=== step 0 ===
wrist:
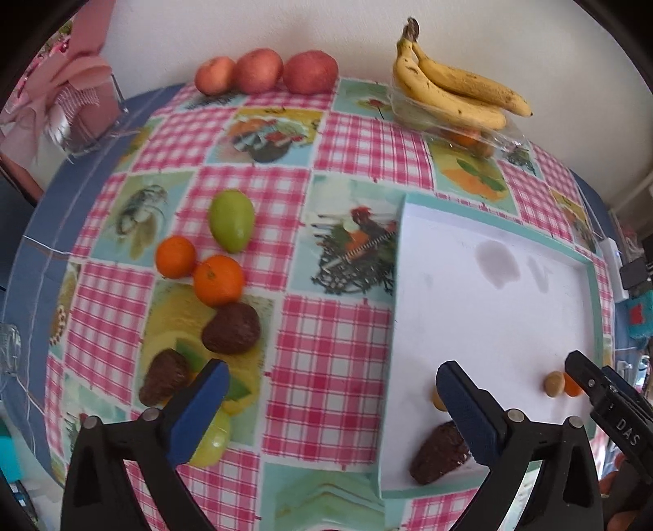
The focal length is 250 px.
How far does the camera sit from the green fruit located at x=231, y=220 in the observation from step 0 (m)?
0.173 meters

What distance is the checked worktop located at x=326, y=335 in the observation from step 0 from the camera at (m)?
0.181 meters

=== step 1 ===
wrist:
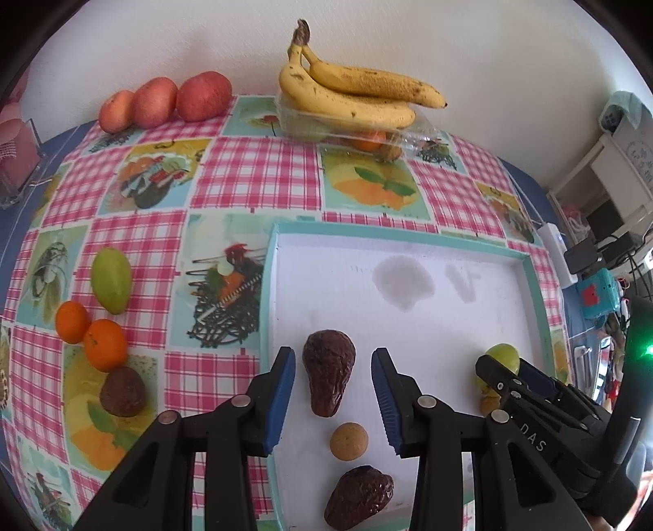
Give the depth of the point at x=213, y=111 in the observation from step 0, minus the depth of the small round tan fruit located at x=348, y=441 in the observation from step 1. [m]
0.122 meters

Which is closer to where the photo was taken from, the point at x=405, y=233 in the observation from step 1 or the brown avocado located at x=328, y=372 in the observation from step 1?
The brown avocado located at x=328, y=372 in the observation from step 1

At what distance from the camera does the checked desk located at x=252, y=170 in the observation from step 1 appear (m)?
0.223 meters

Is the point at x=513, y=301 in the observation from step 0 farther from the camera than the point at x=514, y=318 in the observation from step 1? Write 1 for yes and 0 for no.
0

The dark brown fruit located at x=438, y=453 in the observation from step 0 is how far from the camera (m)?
0.133 meters

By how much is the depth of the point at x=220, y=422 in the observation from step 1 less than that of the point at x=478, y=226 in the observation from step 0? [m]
0.143 meters

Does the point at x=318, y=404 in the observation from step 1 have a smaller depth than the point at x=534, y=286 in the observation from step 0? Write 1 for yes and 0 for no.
1

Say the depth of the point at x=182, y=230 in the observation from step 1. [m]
0.186 meters

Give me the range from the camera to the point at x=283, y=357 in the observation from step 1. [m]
0.102 meters

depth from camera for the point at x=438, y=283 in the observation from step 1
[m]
0.219 meters

